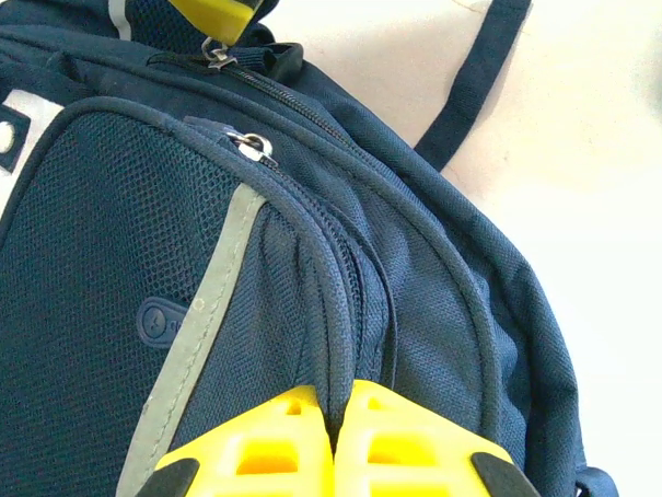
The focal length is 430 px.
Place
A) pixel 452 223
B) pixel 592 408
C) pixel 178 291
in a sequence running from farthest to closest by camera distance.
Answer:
pixel 592 408
pixel 452 223
pixel 178 291

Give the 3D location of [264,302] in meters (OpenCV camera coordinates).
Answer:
(-0.016, 0.013, 0.106)

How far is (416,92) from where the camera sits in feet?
0.938

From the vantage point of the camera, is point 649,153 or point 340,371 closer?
point 340,371

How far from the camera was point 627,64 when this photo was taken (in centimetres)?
26.5

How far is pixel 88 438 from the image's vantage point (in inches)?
5.20

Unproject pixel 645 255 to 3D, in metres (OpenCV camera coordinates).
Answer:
(0.176, 0.004, 0.239)

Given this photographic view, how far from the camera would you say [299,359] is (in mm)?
100

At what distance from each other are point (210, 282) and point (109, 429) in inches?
2.35

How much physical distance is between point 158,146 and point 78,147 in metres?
0.033

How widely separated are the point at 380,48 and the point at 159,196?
0.756ft

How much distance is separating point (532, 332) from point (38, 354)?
172mm

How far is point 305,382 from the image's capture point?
0.099 metres

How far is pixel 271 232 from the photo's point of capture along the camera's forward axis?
0.342ft

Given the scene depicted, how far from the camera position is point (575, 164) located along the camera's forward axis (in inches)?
10.13

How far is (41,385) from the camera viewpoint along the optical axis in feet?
0.463

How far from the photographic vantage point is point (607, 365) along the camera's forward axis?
22.9cm

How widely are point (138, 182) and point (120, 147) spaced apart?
13mm

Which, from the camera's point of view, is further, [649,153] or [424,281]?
[649,153]

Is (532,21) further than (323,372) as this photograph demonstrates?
Yes

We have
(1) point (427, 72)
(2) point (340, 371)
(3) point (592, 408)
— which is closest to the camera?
(2) point (340, 371)

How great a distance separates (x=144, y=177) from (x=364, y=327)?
7.7 centimetres

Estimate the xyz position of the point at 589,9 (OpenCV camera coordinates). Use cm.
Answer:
(16.8, -15.5, 27.8)
